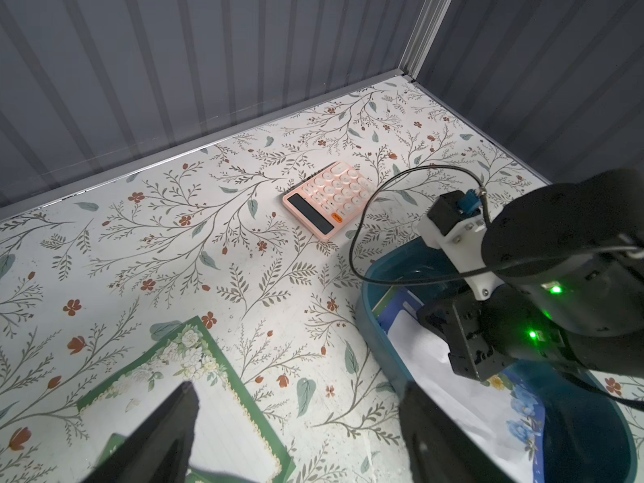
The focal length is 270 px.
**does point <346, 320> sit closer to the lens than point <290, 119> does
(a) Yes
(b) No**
(a) Yes

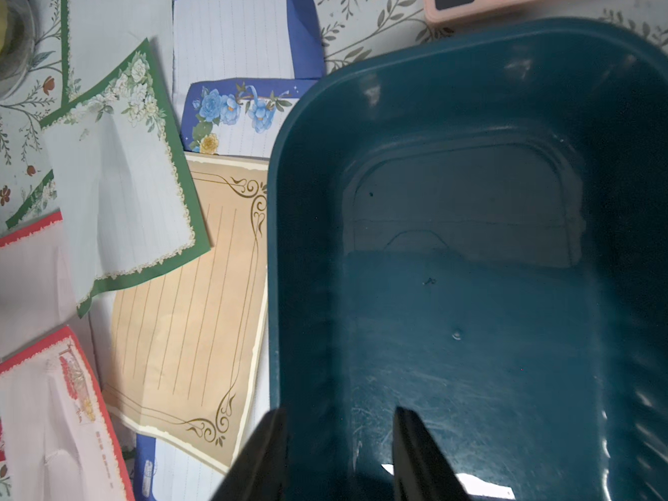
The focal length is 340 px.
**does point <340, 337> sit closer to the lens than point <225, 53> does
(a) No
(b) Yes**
(b) Yes

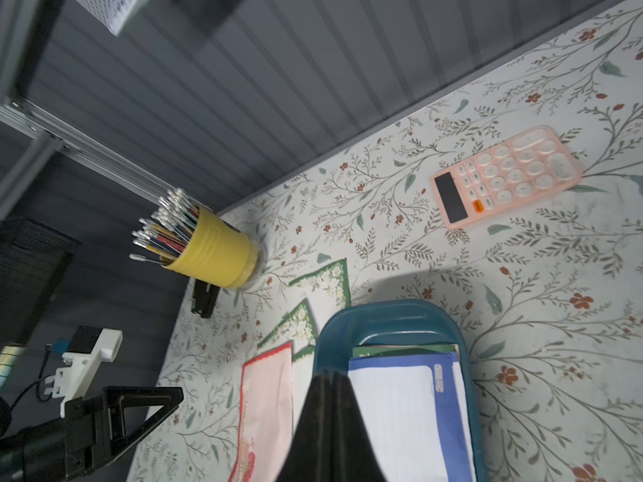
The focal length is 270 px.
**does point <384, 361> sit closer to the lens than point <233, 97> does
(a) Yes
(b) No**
(a) Yes

